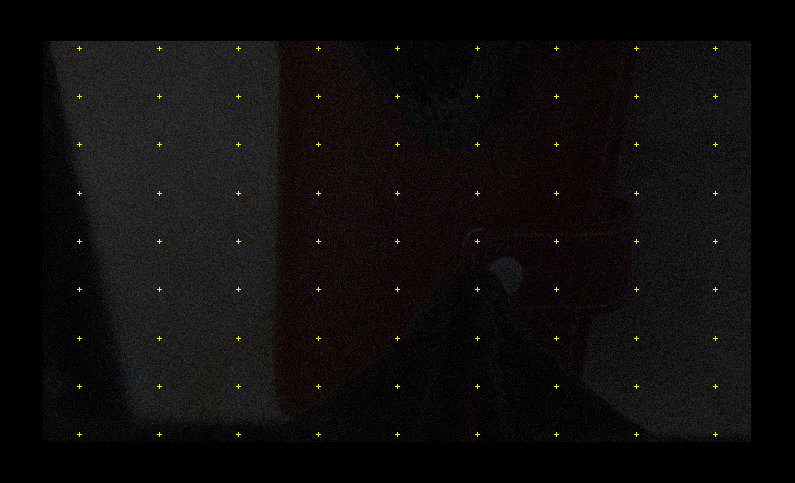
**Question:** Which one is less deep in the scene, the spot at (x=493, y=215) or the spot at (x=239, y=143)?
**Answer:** The closer one is the spot at (x=493, y=215).

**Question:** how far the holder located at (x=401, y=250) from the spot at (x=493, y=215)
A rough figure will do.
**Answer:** Roughly 2 cm in a straight line.

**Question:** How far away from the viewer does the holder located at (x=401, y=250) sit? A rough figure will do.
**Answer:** Roughly 16 cm from the viewpoint.

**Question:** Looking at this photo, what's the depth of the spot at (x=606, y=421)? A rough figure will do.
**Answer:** That's 8 cm.

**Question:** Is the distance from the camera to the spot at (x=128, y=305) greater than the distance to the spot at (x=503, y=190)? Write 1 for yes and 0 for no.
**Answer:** 1

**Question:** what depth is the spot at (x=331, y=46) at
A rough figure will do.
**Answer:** The spot at (x=331, y=46) sits about 15 cm away.

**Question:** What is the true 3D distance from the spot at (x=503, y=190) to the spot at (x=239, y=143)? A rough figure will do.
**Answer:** 7 cm or so.

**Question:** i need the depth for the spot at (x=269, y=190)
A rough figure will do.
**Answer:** Somewhere near 19 cm.

